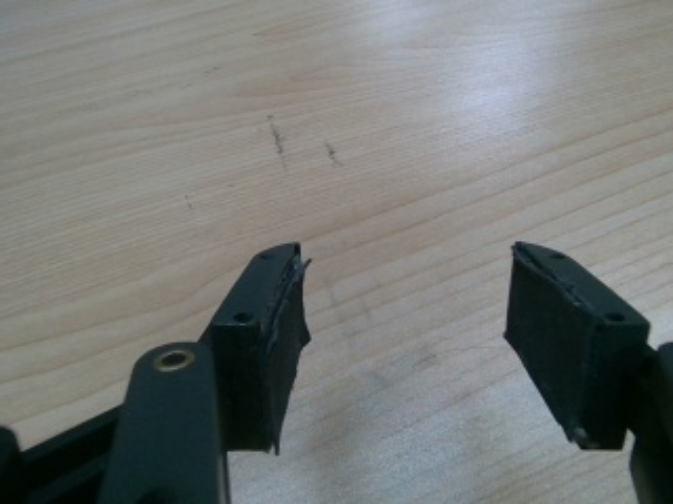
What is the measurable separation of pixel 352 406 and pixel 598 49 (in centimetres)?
21.6

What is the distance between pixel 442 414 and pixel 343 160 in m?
0.113

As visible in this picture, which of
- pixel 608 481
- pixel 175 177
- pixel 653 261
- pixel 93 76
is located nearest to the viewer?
pixel 608 481

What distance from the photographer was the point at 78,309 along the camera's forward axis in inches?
6.62

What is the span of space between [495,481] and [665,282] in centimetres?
8.8

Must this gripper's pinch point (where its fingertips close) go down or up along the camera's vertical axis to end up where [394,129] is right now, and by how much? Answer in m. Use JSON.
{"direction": "up", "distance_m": 0.063}

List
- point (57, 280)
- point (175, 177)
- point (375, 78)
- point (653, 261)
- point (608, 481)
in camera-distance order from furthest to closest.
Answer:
point (375, 78) → point (175, 177) → point (57, 280) → point (653, 261) → point (608, 481)

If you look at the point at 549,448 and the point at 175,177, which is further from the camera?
the point at 175,177

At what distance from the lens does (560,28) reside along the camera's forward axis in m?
0.239

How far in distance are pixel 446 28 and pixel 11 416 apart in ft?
0.859

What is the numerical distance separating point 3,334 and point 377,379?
5.24 inches

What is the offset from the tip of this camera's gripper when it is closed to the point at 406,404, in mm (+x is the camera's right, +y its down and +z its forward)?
(5, 37, 19)

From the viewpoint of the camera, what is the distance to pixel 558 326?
80mm

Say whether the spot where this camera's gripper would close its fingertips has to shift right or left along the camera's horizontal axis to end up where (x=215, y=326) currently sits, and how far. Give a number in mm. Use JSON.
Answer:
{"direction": "left", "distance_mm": 34}

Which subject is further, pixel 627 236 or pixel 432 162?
pixel 432 162

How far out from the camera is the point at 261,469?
127 mm

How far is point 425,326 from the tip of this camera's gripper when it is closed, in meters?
0.039

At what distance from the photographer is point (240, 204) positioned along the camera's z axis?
189 mm

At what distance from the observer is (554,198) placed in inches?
6.71

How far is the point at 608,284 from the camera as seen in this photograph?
0.146 metres

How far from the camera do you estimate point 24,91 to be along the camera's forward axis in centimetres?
26.3

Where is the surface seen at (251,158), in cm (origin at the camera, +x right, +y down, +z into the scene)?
(-3.8, -4.2, 20.5)

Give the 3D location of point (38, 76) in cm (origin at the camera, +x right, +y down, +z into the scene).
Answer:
(-17.2, -10.2, 27.1)

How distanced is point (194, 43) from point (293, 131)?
0.362 feet

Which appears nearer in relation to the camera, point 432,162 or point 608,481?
point 608,481

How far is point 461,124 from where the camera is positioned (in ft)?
0.661

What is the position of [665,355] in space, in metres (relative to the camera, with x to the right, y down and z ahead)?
(0.049, 0.015, 0.065)
